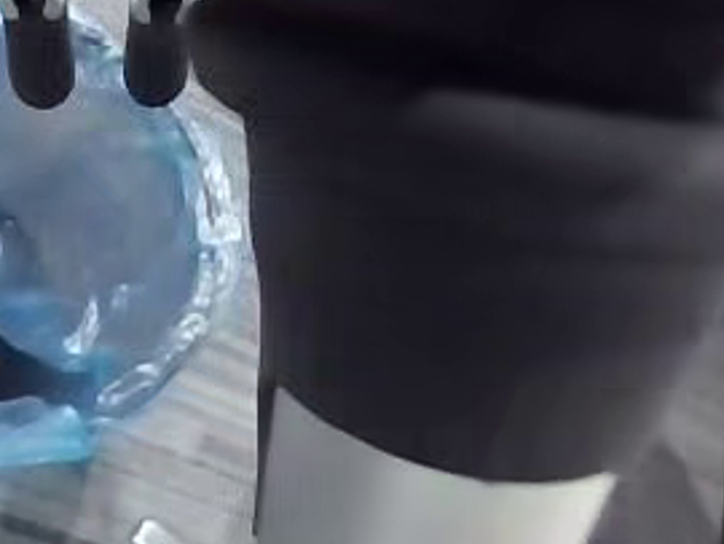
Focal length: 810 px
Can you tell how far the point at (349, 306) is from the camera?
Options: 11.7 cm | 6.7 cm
6.7 cm
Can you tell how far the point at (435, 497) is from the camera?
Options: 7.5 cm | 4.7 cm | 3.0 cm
7.5 cm
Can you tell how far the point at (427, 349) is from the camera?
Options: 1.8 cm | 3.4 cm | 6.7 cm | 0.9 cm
6.7 cm
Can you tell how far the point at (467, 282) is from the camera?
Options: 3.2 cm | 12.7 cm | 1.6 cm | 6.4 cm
6.4 cm
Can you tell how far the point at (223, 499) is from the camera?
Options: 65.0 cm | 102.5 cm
65.0 cm
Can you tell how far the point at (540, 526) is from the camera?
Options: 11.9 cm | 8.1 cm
8.1 cm
